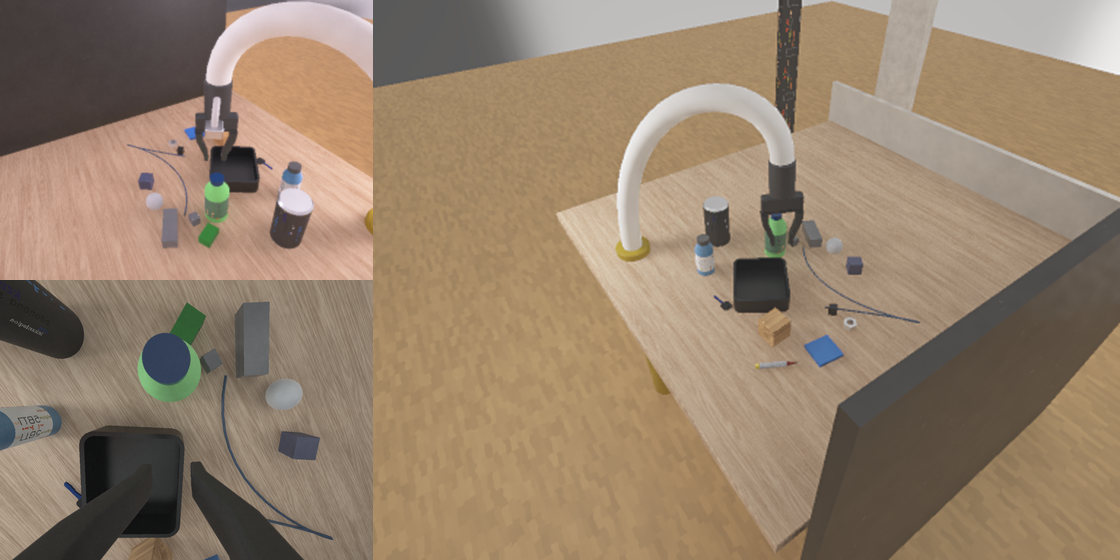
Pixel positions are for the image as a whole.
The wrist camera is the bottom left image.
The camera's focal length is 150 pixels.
**Report the depth value at the block at (210, 361). In m, please. Number only.**
0.188

**Report the point-to-point distance between the spot at pixel (353, 313) and the spot at pixel (195, 544). In m, please. Number only.**
0.439

**Please determine how far apart the block at (210, 361) and the ball at (283, 394) are. In m, please. Number only.**
0.101

